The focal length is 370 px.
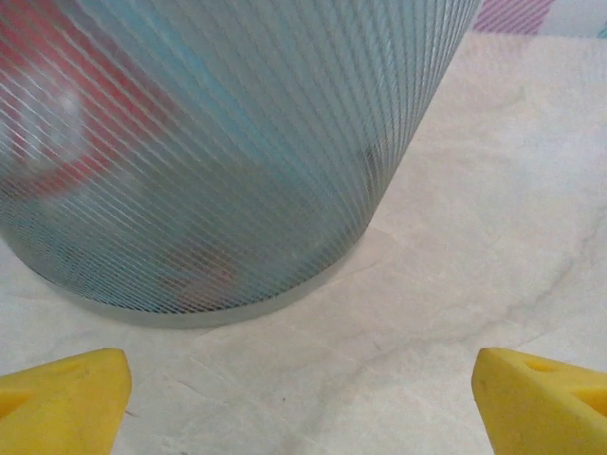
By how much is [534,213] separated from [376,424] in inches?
6.89

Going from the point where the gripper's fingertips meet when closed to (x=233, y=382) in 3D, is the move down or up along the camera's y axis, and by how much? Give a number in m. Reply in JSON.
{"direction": "down", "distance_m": 0.029}

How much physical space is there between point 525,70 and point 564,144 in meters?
0.12

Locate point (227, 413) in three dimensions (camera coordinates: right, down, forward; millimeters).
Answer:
(-28, 74, 148)

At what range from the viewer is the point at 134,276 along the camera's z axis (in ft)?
0.48

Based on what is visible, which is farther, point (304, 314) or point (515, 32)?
point (515, 32)

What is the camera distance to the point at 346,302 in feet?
0.61

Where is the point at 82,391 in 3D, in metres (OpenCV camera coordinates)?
(-0.044, 0.033, 0.075)

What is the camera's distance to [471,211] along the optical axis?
23.5 centimetres

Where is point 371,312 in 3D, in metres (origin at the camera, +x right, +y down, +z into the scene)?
(0.036, 0.041, 0.183)

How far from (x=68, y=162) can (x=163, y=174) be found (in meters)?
0.03

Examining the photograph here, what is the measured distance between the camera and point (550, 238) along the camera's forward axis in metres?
0.23

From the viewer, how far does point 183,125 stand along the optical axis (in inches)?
3.54

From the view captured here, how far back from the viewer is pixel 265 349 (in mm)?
166

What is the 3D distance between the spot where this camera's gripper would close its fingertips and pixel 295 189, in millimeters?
57

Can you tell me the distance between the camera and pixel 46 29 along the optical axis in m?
0.07

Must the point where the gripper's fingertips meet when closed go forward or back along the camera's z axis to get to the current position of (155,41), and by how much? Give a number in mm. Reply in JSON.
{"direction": "back", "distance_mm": 19}

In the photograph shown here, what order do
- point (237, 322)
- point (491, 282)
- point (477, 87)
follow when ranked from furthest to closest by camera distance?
point (477, 87)
point (491, 282)
point (237, 322)

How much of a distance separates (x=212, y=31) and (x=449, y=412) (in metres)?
0.17

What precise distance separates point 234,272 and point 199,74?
0.287 ft

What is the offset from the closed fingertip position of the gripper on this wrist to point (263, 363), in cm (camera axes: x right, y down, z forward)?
(-1.6, 2.4, 6.9)

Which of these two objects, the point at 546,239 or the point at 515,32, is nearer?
the point at 546,239

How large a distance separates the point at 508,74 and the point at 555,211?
0.19 metres

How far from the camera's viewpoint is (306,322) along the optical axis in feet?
0.58

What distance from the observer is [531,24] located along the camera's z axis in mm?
452

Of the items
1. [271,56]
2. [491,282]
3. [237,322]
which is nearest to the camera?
[271,56]
